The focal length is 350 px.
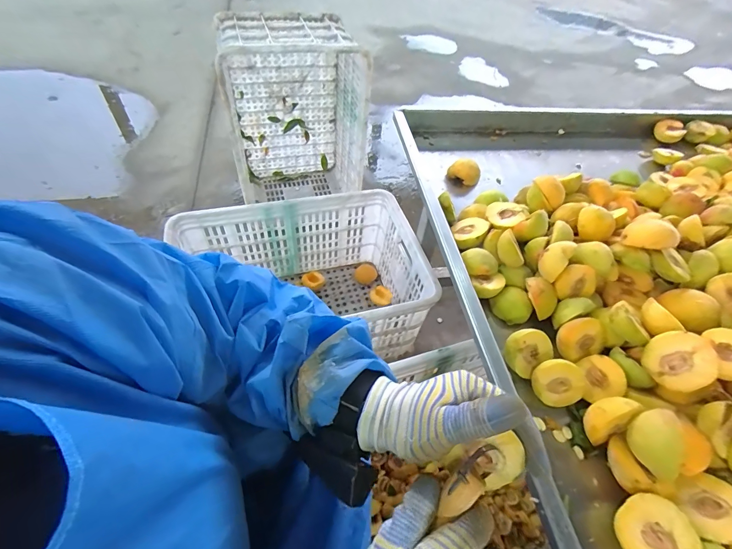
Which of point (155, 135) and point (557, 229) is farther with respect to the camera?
point (155, 135)

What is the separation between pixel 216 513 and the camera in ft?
0.832

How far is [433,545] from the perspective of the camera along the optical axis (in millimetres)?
236

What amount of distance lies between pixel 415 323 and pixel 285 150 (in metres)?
0.799

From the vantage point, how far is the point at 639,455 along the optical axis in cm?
37.3

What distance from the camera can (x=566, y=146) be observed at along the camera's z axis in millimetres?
830

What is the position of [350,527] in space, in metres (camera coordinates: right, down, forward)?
(-0.014, 0.241, 0.331)

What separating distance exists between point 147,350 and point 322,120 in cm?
108.9

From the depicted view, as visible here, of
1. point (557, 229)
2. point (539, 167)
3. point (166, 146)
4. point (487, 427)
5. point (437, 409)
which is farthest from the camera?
point (166, 146)

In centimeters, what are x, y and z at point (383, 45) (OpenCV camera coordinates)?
(10.7, -140.2, 212.4)

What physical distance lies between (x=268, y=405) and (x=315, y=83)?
41.25 inches

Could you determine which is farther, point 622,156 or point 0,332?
point 622,156

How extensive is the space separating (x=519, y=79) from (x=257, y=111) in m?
1.493

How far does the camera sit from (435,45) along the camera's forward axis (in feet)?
6.990

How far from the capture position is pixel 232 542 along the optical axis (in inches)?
10.34

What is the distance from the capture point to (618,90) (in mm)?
1844

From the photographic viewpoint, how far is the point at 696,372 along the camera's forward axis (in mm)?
404

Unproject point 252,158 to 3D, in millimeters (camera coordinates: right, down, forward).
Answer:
(-391, -399, 1195)

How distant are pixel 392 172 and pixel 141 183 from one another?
927mm

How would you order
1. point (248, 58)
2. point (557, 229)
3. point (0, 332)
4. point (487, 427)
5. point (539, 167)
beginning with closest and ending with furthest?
point (0, 332)
point (487, 427)
point (557, 229)
point (539, 167)
point (248, 58)

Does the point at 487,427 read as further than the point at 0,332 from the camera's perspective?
Yes

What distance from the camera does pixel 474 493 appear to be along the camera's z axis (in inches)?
9.86

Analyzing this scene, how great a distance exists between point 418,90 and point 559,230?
5.324 ft
